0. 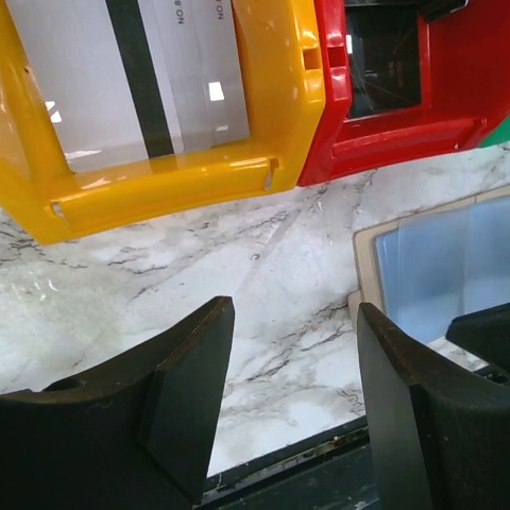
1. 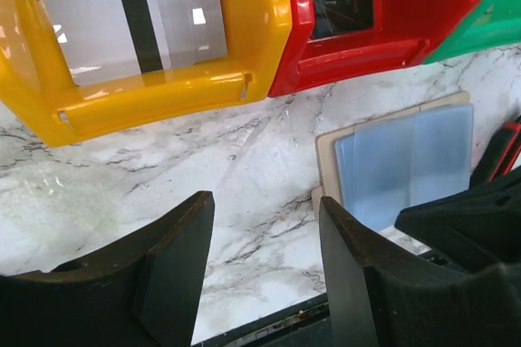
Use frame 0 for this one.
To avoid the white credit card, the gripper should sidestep right.
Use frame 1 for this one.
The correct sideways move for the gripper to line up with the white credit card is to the left.
